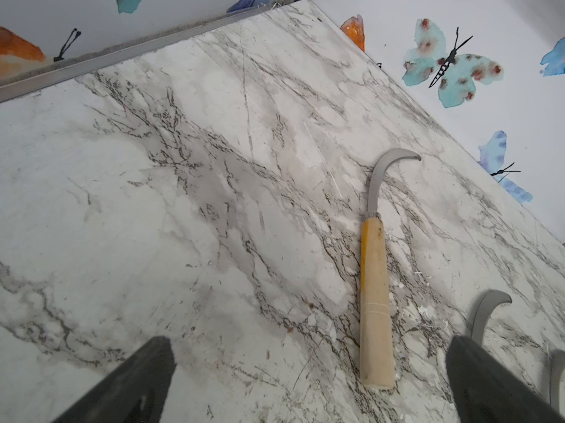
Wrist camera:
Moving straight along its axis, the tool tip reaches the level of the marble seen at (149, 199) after 11.2 cm.
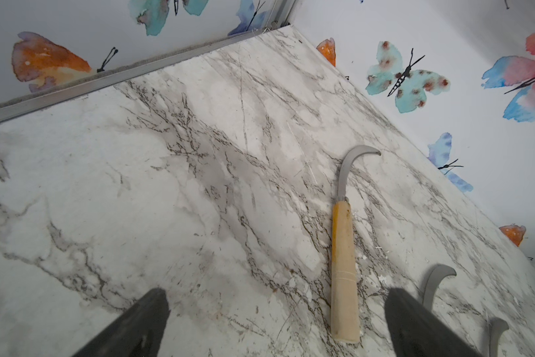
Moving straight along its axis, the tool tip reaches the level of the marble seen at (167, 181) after 11.3 cm.
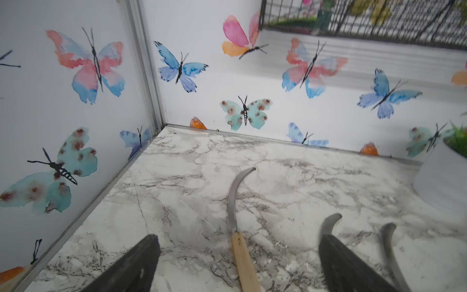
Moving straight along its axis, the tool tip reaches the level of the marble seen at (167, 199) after 17.5 cm.
